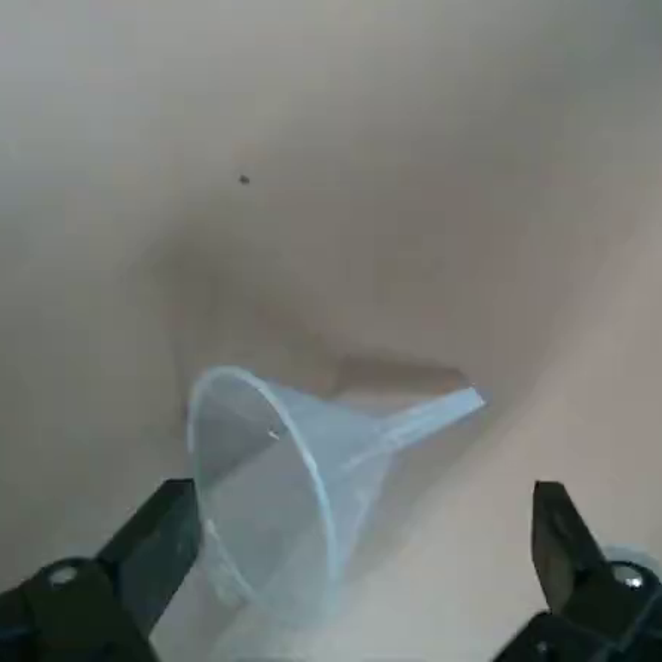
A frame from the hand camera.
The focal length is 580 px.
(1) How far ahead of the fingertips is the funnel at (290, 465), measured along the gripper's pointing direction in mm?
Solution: The forward offset of the funnel at (290, 465) from the gripper's fingertips along the gripper's pointing direction is 85mm.
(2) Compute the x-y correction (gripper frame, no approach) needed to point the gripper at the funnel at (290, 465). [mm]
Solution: In the gripper's own frame, pointing the fingers straight at the funnel at (290, 465) calls for a shift of 40mm to the left and 24mm down.
